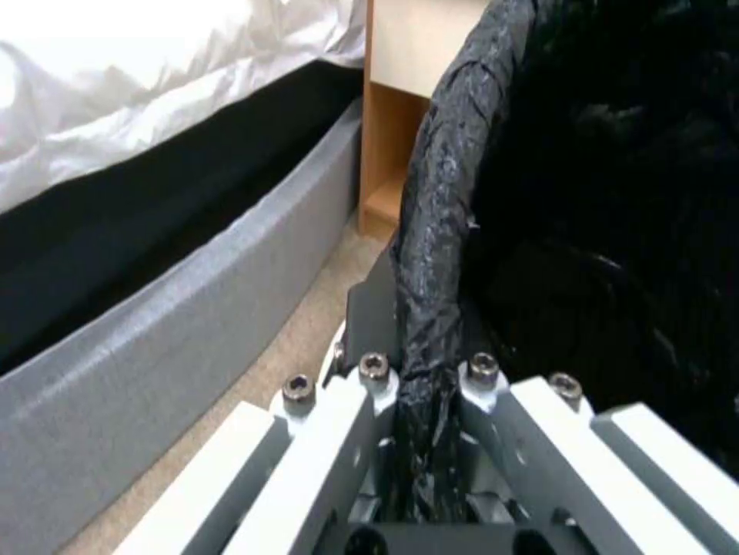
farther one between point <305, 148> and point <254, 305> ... point <305, 148>
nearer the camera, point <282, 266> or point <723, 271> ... point <723, 271>
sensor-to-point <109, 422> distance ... 0.44 metres
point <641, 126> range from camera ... 0.18 metres
